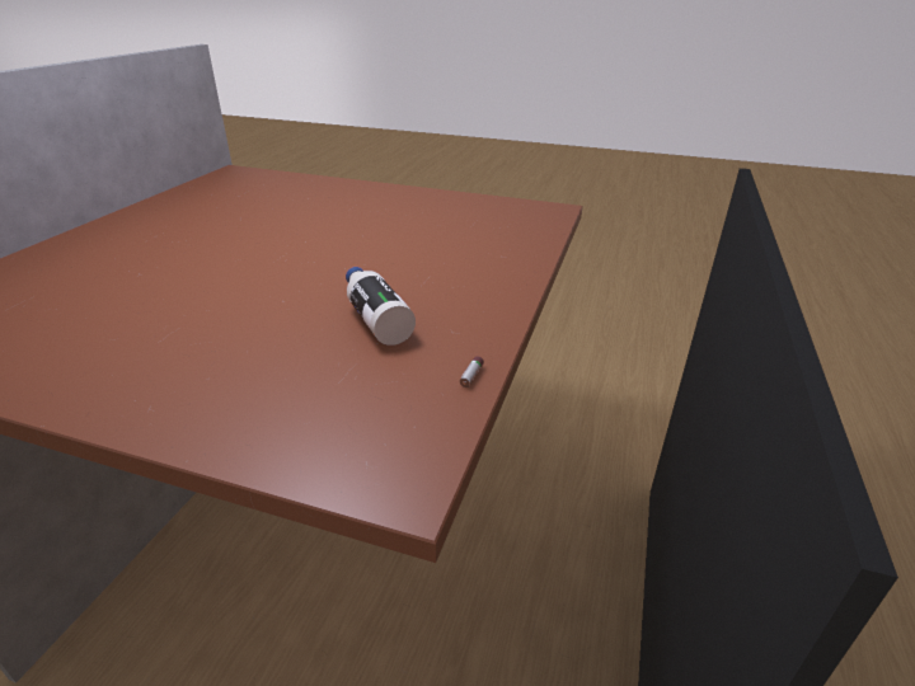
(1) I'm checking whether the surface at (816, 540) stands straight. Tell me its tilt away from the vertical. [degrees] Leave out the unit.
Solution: 0
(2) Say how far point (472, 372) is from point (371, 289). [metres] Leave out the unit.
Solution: 0.195
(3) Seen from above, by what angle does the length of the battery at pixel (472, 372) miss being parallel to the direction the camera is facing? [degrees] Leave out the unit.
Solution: 21
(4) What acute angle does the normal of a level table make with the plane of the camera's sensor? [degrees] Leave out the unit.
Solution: 33
